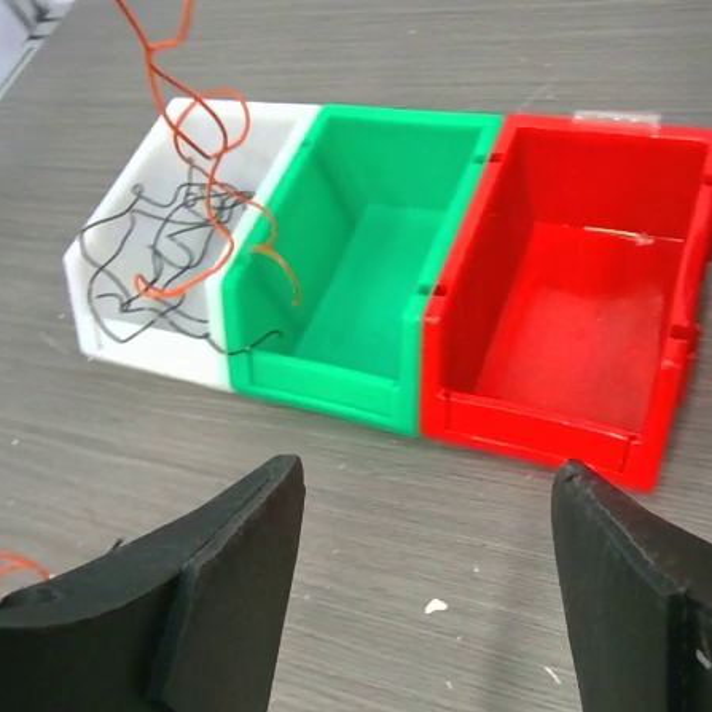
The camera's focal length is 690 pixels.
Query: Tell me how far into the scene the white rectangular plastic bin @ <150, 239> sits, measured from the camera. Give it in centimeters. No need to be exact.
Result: Approximately 45 cm.
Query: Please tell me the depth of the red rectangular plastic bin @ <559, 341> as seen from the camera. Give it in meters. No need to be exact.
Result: Depth: 0.40 m.
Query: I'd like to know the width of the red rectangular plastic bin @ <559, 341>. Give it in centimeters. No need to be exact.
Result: 12 cm, roughly.
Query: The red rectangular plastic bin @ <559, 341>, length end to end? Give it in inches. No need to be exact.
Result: That's around 7 in.
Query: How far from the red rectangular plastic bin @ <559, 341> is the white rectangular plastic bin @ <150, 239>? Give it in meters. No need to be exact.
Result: Straight line: 0.27 m.
